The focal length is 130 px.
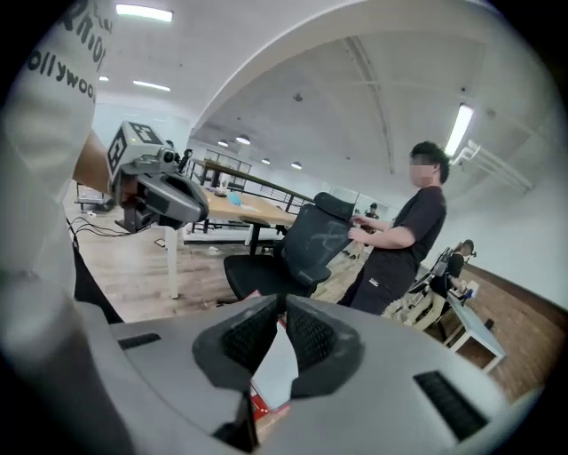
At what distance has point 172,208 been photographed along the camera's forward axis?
0.437 ft

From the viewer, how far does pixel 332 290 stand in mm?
1782

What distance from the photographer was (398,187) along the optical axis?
13.736 ft

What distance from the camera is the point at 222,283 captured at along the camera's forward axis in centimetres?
121.5

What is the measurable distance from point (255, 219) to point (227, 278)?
0.445 meters

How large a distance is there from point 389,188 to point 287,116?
4560mm

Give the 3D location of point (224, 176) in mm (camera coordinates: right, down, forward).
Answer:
(-597, -543, 1253)

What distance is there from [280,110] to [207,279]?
4489mm

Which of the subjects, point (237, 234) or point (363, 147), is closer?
point (237, 234)

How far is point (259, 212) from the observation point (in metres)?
1.083

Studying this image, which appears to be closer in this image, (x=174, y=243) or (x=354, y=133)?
(x=174, y=243)

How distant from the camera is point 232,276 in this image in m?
0.753

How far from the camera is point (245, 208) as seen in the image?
1037mm

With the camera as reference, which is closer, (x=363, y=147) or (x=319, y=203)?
(x=319, y=203)

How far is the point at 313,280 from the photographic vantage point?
0.502m

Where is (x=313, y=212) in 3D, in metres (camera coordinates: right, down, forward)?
(0.257, -0.141, 1.095)

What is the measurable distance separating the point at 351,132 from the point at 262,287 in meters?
4.478
